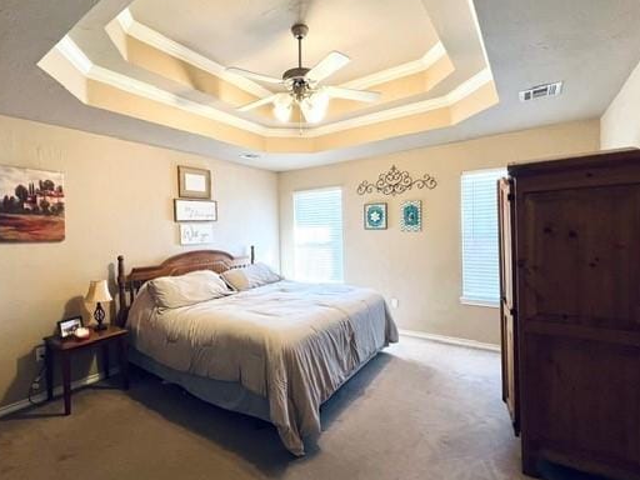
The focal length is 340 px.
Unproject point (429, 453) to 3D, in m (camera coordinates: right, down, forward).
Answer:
(0.68, 1.37, 2.25)

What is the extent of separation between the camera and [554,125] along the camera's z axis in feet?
12.3

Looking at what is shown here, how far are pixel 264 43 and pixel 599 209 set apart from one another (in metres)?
2.53

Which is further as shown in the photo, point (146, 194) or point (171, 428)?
point (146, 194)

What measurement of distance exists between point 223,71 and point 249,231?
2400mm

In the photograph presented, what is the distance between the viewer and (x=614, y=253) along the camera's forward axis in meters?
1.85

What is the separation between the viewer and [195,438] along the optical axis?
231 centimetres

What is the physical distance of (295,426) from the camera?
219 centimetres

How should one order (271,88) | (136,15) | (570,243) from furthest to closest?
(271,88) > (136,15) > (570,243)

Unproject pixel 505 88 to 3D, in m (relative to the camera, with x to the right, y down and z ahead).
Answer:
(1.40, -1.17, 2.75)

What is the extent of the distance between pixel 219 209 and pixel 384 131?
2345 millimetres

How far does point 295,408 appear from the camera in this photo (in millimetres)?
2224

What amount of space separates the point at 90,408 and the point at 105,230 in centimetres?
165

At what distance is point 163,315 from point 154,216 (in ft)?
4.34

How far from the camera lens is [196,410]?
8.80ft

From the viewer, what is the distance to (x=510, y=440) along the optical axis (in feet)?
7.86

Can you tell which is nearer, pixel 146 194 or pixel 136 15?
pixel 136 15

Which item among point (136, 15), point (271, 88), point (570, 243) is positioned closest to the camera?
point (570, 243)

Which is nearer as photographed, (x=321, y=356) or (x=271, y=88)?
(x=321, y=356)

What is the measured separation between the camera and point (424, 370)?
353 centimetres

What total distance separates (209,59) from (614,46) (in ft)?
9.45

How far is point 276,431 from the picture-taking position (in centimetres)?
242

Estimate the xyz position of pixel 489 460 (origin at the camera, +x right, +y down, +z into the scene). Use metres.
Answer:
(1.02, 1.35, 2.19)
